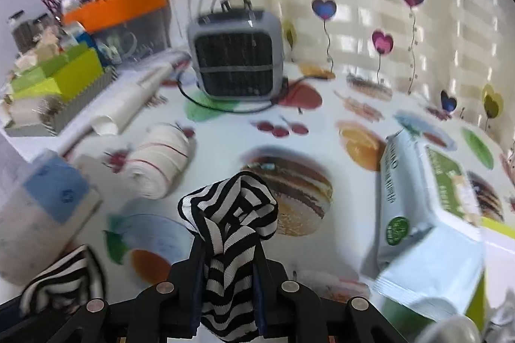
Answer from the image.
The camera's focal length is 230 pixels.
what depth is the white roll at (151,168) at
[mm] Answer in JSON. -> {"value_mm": 186}
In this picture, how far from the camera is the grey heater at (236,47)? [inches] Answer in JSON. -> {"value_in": 9.3}
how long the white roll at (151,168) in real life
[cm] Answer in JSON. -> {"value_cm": 7.6}
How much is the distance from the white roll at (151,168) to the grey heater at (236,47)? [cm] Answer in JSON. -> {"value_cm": 17.4}
